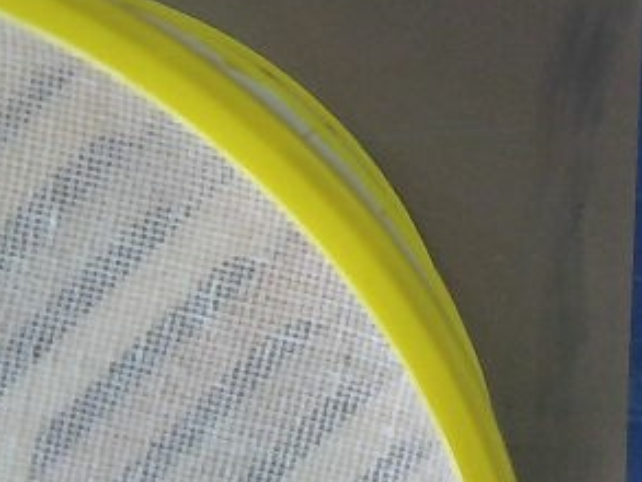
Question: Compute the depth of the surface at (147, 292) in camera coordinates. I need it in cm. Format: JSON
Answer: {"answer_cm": 16.6}

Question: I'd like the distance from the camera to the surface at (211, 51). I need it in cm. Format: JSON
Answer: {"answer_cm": 14.2}

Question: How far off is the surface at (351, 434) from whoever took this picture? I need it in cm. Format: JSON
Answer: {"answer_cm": 16.2}

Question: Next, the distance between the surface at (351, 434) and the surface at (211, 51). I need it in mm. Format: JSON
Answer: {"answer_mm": 64}

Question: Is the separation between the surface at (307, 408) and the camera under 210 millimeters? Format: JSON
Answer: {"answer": true}

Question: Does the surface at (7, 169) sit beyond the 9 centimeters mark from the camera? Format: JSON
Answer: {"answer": true}

